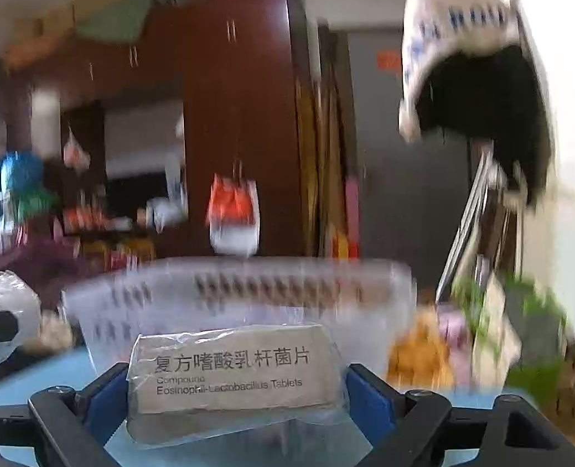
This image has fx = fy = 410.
distance between the surface at 50,161 and the surface at 344,67: 8.0 feet
distance between the surface at 528,253 and the surface at 206,90: 7.0 feet
distance between the surface at 200,72 and the surface at 544,146: 7.1 feet
more remote of the surface at 206,90 and the surface at 544,146: the surface at 206,90
